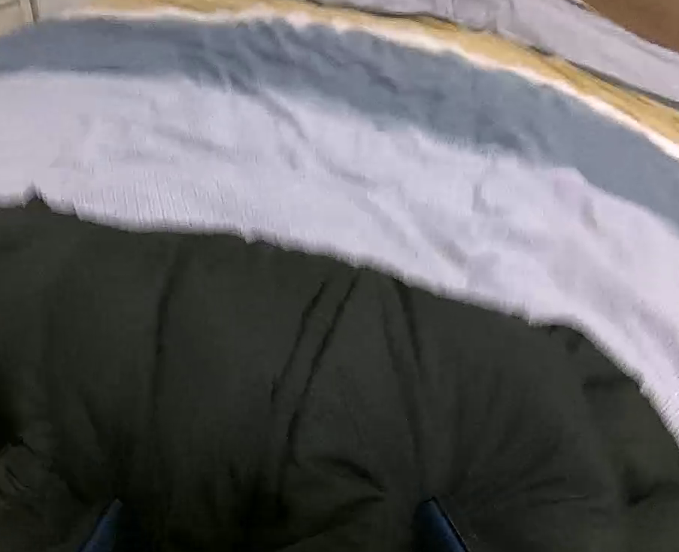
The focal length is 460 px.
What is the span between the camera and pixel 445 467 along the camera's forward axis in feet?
0.371

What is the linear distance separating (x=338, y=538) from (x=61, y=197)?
0.336 meters

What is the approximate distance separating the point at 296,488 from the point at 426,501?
0.033m

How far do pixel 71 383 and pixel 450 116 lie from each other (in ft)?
1.516

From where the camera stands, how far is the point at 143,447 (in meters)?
0.109

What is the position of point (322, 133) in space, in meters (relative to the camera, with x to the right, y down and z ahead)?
(-0.013, -0.130, 0.410)

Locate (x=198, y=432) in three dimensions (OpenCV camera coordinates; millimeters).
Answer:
(-36, 40, 110)

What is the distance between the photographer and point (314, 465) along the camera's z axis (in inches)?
4.28

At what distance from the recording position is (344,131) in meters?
0.418

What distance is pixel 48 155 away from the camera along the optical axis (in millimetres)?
368

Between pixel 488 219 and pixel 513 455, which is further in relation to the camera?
pixel 488 219

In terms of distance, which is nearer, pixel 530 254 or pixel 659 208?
pixel 530 254

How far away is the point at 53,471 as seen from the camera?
0.114 m

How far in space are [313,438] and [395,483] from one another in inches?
0.95

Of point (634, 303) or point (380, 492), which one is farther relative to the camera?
point (634, 303)

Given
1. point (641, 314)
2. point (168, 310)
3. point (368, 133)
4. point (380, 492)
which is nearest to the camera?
point (380, 492)

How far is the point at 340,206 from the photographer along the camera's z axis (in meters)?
0.330

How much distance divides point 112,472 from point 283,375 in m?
0.055

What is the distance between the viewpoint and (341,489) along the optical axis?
0.106 meters

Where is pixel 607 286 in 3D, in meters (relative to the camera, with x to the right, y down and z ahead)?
(0.201, -0.003, 0.310)

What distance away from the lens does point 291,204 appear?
326mm

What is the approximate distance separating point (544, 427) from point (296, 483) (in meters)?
0.075

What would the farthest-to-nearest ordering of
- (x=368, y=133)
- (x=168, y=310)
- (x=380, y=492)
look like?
(x=368, y=133)
(x=168, y=310)
(x=380, y=492)
